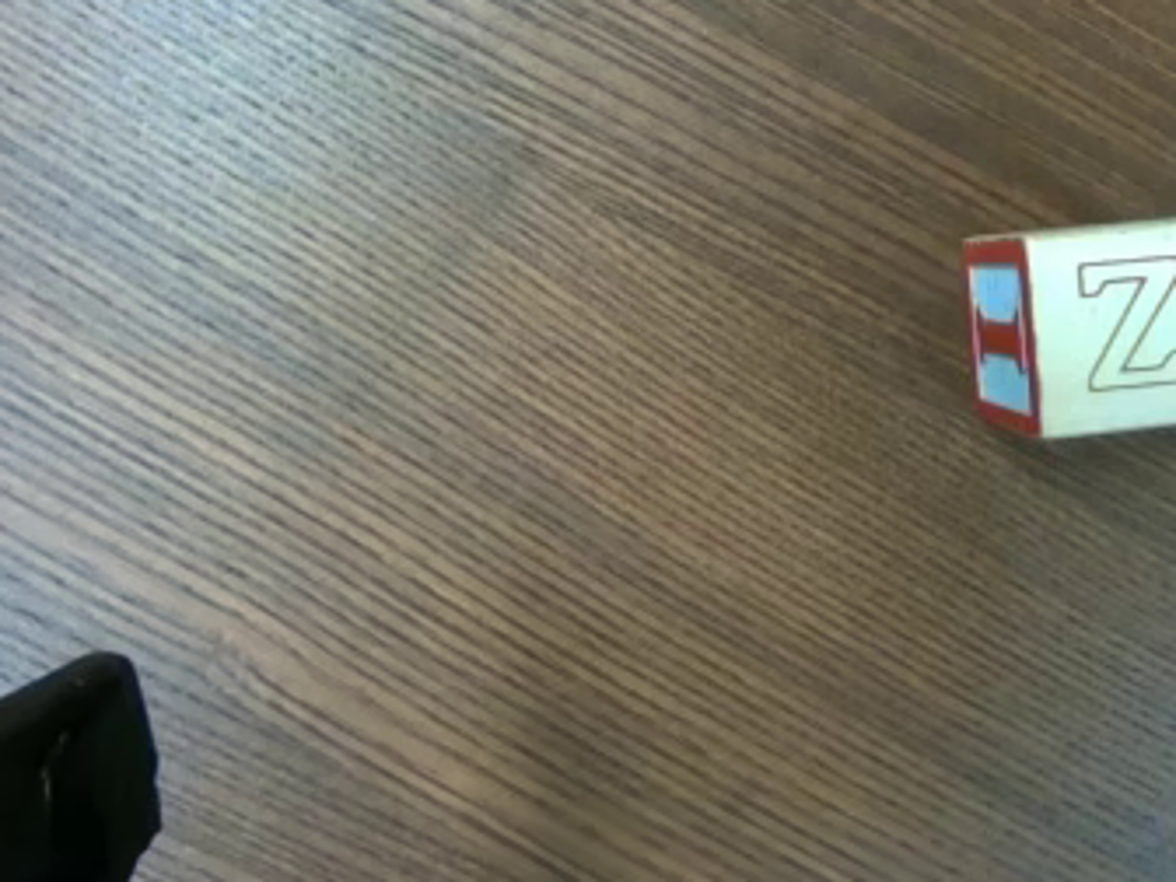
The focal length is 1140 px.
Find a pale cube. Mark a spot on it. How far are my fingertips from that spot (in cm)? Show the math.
Where the fingertips would meet: pixel (701, 717), depth ≈ 9.5 cm
Pale cube: pixel (1100, 299), depth ≈ 16.3 cm
Ahead = object depth - fingertip depth = 16.3 - 9.5 = 6.8 cm
Right of the fingertips ≈ 5.7 cm
Down from the fingertips ≈ -3.6 cm
Total distance = √(ahead² + right² + down²) = √(6.8² + 5.7² + (-3.6)²) = 9.6 cm
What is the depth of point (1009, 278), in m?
0.17
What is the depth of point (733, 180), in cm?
18.9
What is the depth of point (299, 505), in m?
0.18
